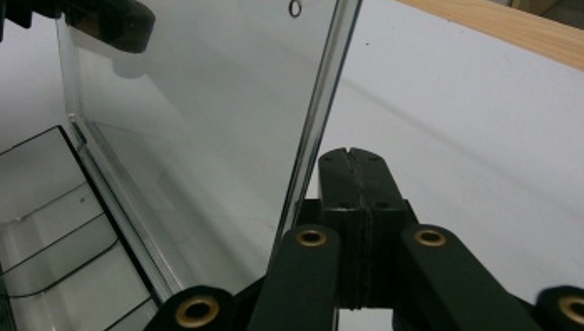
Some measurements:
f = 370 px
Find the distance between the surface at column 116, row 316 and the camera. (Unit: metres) 0.178 m.
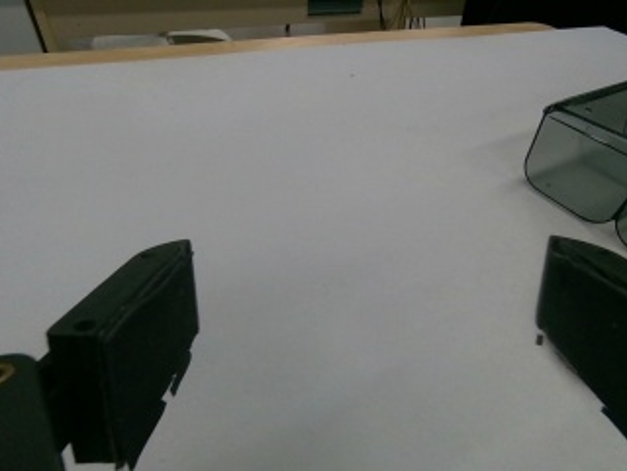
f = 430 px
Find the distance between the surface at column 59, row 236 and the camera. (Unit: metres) 0.204 m.
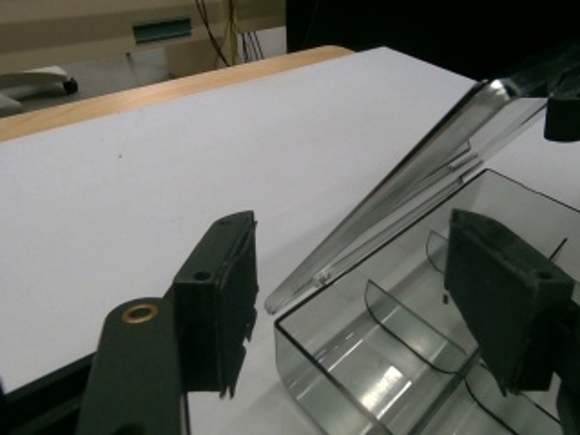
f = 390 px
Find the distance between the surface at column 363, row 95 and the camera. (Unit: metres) 0.446 m.
